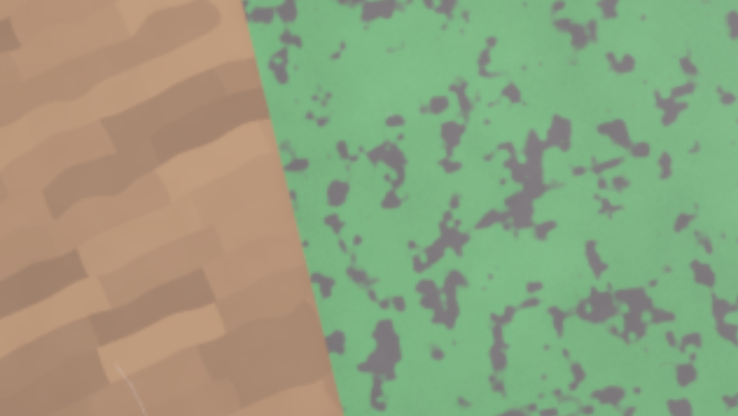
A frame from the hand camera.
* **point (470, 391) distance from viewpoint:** 23.8 cm
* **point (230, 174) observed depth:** 25.3 cm
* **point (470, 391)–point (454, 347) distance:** 1.1 cm
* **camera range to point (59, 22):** 26.3 cm
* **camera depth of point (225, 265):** 25.0 cm
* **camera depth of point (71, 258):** 25.4 cm
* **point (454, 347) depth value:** 24.0 cm
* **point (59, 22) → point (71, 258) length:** 5.8 cm
